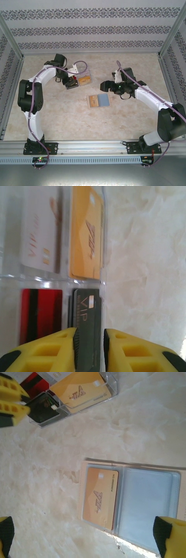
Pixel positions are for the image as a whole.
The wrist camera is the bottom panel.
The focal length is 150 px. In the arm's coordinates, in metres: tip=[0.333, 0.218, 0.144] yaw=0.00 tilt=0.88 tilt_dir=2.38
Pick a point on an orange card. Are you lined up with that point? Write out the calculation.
Orange card: at (100, 496)
Where the gripper would land if lowered vertically: (150, 503)
Error right in the picture ≈ -0.071 m
Error up in the picture ≈ 0.006 m
Picture right, in the arm's axes = (cos(yaw), sin(yaw)) = (cos(0.00), sin(0.00)) = (1.000, 0.000)
Picture up, in the arm's axes = (-sin(yaw), cos(yaw)) = (0.000, 1.000)
Move = error right × picture right + error up × picture up = -0.071 × (1.000, 0.000) + 0.006 × (0.000, 1.000) = (-0.071, 0.006) m
Goal = tip + move = (0.333, 0.218) + (-0.071, 0.006) = (0.262, 0.224) m
Length of the move = √((-0.071)² + 0.006²) = 0.071 m
Lined up (within 0.02 m)? 0.071 ≥ 0.02, so no
